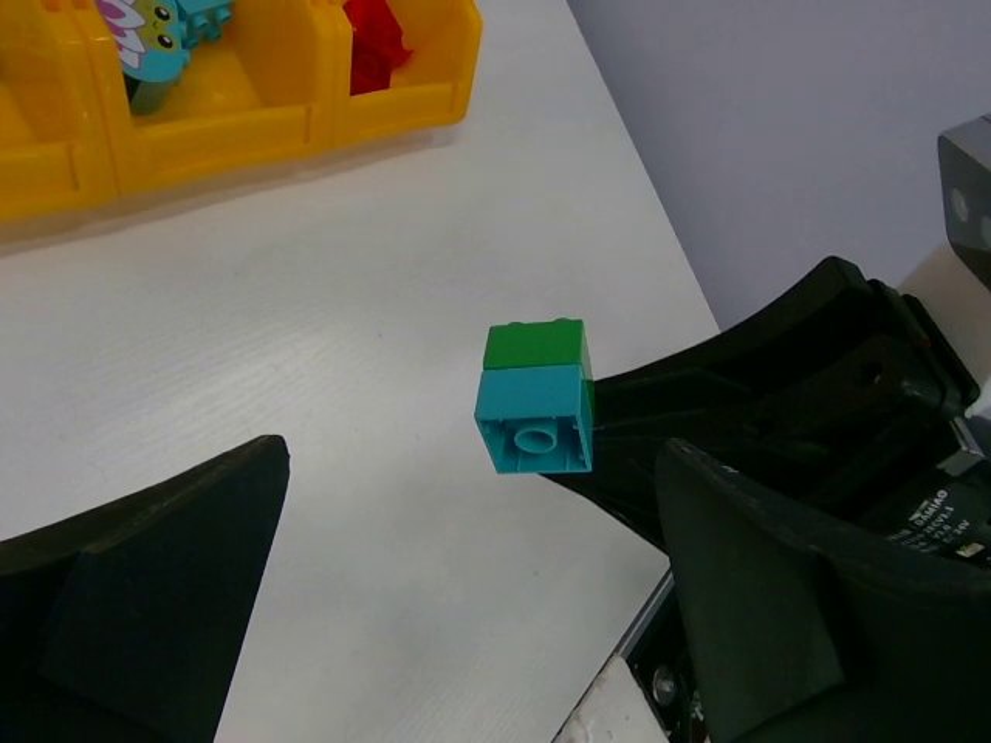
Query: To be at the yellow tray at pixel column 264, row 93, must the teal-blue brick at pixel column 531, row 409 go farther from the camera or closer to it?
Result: farther
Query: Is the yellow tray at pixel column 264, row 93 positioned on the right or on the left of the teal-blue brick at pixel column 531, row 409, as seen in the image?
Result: left
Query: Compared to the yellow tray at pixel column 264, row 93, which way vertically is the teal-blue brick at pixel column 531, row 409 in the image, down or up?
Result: down
